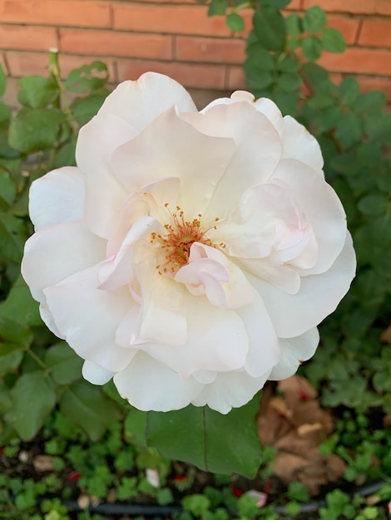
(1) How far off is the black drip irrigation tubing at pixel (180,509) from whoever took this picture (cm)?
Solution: 118.9
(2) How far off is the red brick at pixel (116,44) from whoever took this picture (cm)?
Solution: 143.1
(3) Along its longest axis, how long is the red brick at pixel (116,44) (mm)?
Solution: 198
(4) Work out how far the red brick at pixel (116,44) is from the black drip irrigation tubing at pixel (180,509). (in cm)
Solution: 79.8
